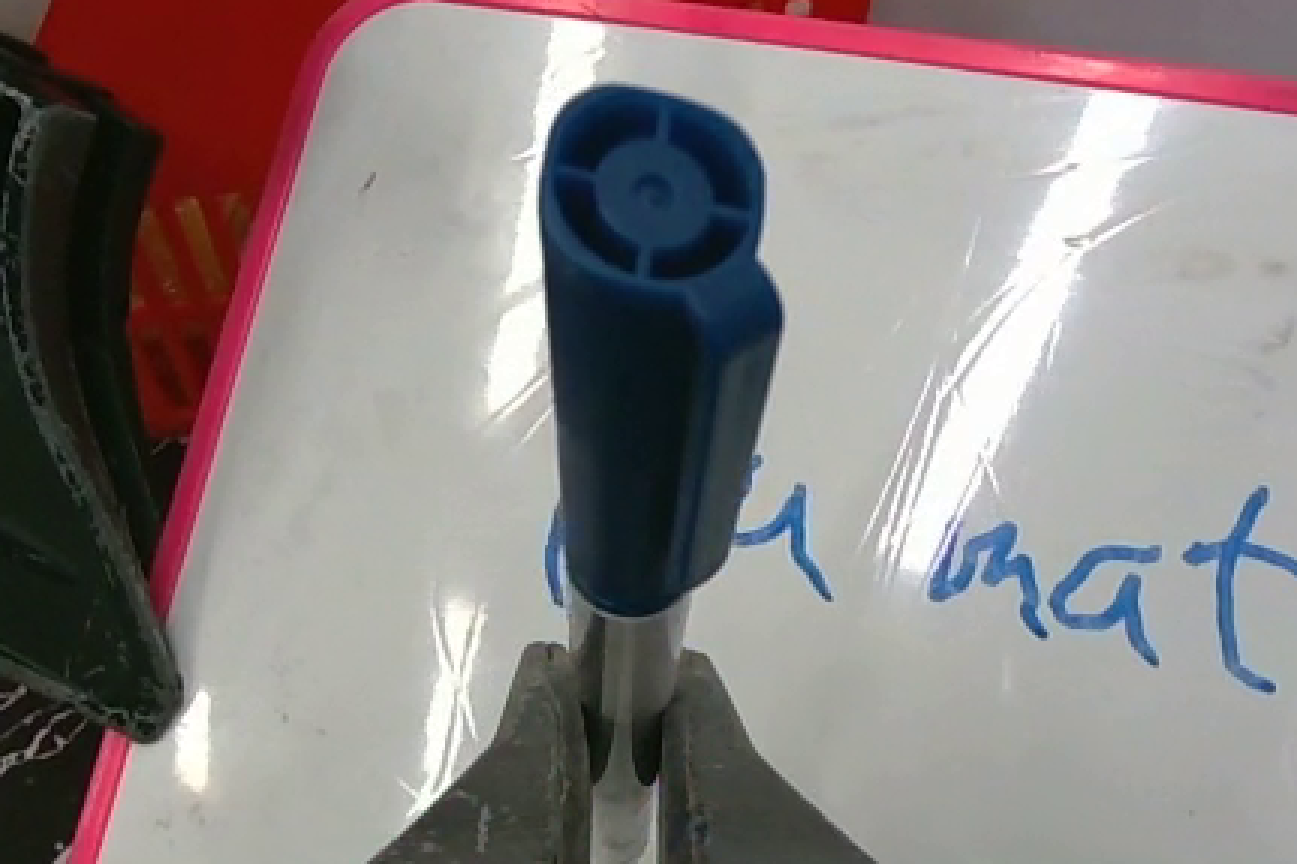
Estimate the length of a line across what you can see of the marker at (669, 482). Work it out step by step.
Physical span: about 1.3 cm
Opposite edges: (562, 491), (748, 477)
Span in the image = sqrt((748 - 562)^2 + (491 - 477)^2) = 187 px
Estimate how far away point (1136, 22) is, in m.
0.535
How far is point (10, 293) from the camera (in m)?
0.199
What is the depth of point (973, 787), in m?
0.202
